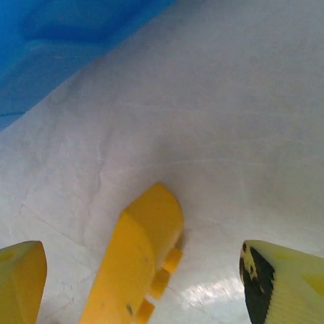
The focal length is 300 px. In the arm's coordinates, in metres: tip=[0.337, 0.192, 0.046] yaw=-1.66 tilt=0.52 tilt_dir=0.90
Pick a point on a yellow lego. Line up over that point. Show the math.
Yellow lego: at (139, 253)
Going straight down, the gripper lands at: (145, 252)
Gap right in the image ≈ -0.002 m
Gap up in the image ≈ -0.001 m
Image right, in the arm's axes = (cos(yaw), sin(yaw)) = (cos(-1.66), sin(-1.66)) = (-0.089, -0.996)
Image up, in the arm's axes = (-sin(yaw), cos(yaw)) = (0.996, -0.089)
Move = gap right × image right + gap up × image up = -0.002 × (-0.089, -0.996) + (-0.001) × (0.996, -0.089) = (-0.001, 0.002) m
Goal = tip + move = (0.337, 0.192) + (-0.001, 0.002) = (0.336, 0.194) m
Length of the move = √((-0.001)² + 0.002²) = 0.002 m
Lined up already (within 0.02 m)? 0.002 < 0.02, so yes
